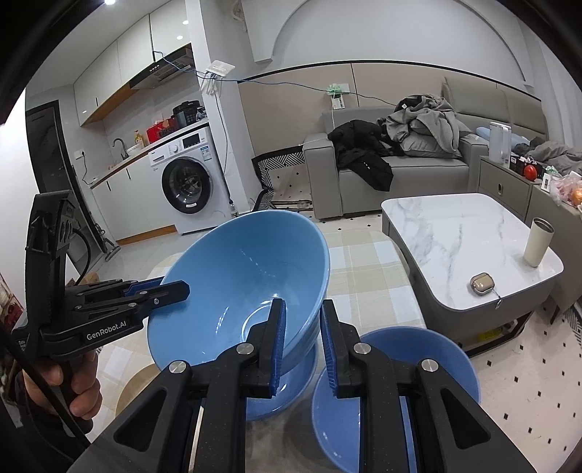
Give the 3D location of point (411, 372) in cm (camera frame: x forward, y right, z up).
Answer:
(6.5, 4.0, -4.4)

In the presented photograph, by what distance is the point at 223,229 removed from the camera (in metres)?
0.22

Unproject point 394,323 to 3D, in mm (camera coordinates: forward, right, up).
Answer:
(352, 162, -126)

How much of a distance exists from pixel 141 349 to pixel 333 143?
157.5 cm

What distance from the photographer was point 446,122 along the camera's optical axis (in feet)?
4.14

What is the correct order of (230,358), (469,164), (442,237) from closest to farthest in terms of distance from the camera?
(230,358)
(442,237)
(469,164)

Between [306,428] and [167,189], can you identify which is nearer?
[306,428]

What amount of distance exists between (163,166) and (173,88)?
42.10 inches

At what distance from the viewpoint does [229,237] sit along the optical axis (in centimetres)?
22.3

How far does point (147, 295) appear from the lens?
0.516ft

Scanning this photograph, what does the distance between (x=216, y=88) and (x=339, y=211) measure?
4.559 ft

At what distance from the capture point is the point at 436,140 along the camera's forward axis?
1340 millimetres

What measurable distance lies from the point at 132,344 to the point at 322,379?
1.602 feet

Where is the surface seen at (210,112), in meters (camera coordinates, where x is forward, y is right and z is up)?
(1.399, -0.719, 1.091)

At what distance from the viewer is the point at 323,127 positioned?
6.492 ft

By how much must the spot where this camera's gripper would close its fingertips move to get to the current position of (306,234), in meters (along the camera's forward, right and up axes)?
(0.047, 0.003, 0.050)

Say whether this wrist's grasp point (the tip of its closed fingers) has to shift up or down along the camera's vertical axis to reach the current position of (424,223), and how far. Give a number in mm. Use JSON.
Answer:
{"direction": "up", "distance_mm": 141}

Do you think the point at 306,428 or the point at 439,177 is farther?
the point at 439,177

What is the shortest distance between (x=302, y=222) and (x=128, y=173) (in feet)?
8.19

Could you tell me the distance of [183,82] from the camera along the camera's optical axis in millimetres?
1650

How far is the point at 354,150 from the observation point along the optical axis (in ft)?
4.64

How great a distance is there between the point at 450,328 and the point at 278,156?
7.089 ft

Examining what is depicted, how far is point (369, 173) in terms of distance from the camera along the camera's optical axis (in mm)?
1410

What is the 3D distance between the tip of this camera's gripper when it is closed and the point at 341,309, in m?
0.29

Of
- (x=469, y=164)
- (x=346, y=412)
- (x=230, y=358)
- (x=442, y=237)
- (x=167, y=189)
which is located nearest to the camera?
(x=230, y=358)

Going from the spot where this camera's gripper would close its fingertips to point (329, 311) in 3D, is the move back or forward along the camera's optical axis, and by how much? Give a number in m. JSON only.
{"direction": "back", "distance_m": 0.024}
